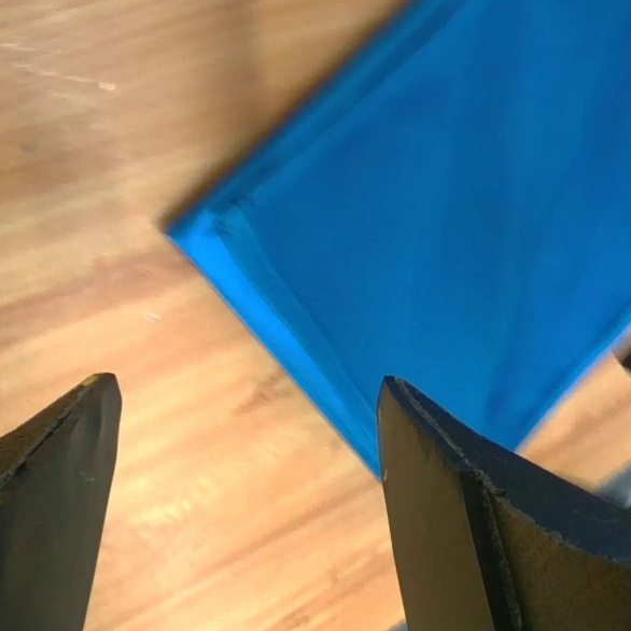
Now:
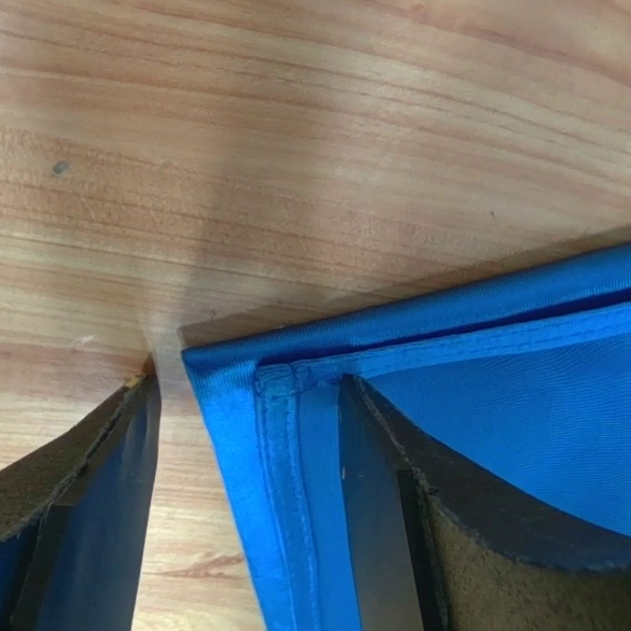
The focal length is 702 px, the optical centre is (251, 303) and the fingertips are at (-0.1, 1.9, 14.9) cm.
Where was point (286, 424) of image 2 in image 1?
[254, 247]
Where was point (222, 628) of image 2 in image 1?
[298, 437]
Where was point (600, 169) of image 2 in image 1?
out of view
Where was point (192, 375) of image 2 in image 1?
[177, 243]
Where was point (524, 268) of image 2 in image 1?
[339, 66]
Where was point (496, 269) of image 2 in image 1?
[325, 74]
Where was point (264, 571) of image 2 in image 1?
[298, 366]
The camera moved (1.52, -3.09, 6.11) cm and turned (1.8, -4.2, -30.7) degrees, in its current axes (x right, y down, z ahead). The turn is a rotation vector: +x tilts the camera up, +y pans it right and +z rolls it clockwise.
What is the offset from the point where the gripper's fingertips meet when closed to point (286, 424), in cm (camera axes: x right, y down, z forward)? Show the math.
In image 1: (254, 247)
Lens distortion: small
With the camera's turn undone = (254, 247) rotated by (-1.8, 4.2, 30.7) degrees = (326, 291)
Parallax in y = 291 - 424 = -133 px
Pixels from centre = 291 - 303 = -12 px
Depth = (focal length * move down - pixels from centre * move ahead) / parallax = (702 * (-3.09) - (-12) * 6.11) / (-133) = (-2169.18 - (-73.32)) / (-133) = -2095.86 / (-133) = 15.8 cm
Right of the camera = (x - centre x) * depth / focal length = (286 - 251) * 15.8 / 702 = 0.8 cm
Down from the camera = (y - centre y) * depth / focal length = (424 - 303) * 15.8 / 702 = 2.7 cm
From the fingertips = (right, down, depth) - fingertips = (0.8, 2.7, 15.8) - (-0.1, 1.9, 14.9) = (0.9, 0.8, 0.9) cm
Is that point where the fingertips would close? maybe
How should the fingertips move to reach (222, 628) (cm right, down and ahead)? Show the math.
In image 1: (298, 437)
Lens distortion: small
With the camera's turn undone = (298, 437) rotated by (-1.8, 4.2, 30.7) degrees = (266, 478)
Parallax in y = 478 - 628 = -150 px
Pixels from centre = 478 - 303 = 175 px
Depth = (focal length * move down - pixels from centre * move ahead) / parallax = (702 * (-3.09) - 175 * 6.11) / (-150) = (-2169.18 - 1069.25) / (-150) = -3238.43 / (-150) = 21.6 cm
Right of the camera = (x - centre x) * depth / focal length = (222 - 251) * 21.6 / 702 = -0.9 cm
Down from the camera = (y - centre y) * depth / focal length = (628 - 303) * 21.6 / 702 = 10.0 cm
From the fingertips = (right, down, depth) - fingertips = (-0.9, 10.0, 21.6) - (-0.1, 1.9, 14.9) = (-0.8, 8.1, 6.7) cm
Is that point where the fingertips would close? no
